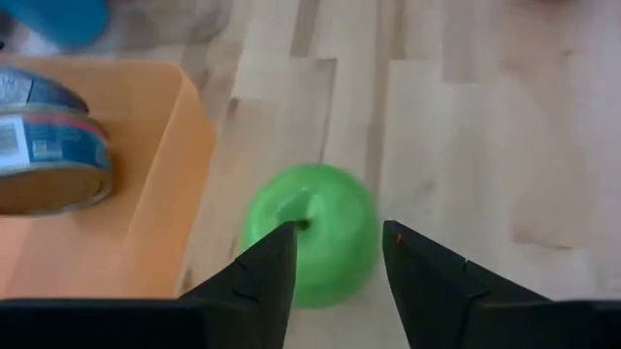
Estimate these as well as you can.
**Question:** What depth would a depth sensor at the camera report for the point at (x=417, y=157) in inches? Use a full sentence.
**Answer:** Looking through the camera, the point at (x=417, y=157) is about 9.1 in away.

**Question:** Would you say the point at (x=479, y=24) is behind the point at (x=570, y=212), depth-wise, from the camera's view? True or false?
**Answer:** True

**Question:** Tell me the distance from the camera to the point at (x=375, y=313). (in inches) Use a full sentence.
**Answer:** The range from the camera to the point at (x=375, y=313) is 7.8 in.

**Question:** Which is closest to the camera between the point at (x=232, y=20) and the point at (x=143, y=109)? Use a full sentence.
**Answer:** Of the point at (x=232, y=20) and the point at (x=143, y=109), the camera is closer to the point at (x=143, y=109).

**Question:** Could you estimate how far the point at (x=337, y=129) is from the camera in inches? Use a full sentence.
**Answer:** The range from the camera to the point at (x=337, y=129) is 9.8 in.

